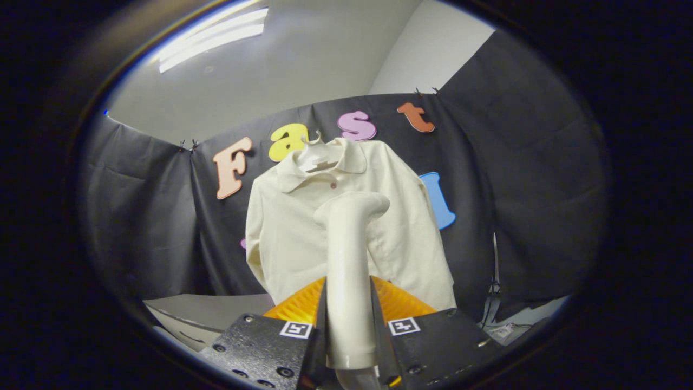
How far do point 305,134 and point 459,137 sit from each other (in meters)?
0.852

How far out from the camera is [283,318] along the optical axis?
70 mm

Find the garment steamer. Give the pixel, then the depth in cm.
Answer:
(349, 271), 11.6 cm

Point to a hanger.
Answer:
(319, 157)

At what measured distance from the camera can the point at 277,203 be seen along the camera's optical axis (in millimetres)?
384

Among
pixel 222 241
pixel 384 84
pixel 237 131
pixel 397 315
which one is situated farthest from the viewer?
pixel 384 84

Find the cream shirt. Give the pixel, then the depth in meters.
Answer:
[294,235], 0.360 meters

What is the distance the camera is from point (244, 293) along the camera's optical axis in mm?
626

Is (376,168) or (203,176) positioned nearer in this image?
(376,168)

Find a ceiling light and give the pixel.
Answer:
(213,41)

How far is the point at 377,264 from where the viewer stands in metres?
0.349

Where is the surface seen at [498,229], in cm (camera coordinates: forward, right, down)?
(68.0, 78.1, 16.5)

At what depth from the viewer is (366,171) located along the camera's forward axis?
43.0 centimetres

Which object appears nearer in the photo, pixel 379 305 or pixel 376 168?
pixel 379 305

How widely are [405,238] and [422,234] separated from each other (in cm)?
4.1

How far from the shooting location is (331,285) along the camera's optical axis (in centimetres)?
11.0

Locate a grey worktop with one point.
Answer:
[216, 309]

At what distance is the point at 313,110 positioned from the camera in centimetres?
90.6

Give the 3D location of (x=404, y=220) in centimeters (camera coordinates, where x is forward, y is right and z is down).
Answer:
(38.7, 12.3, 4.8)

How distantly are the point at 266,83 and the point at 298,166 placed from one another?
2.098 meters

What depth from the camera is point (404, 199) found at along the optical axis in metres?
0.408

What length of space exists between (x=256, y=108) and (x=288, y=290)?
8.222 feet
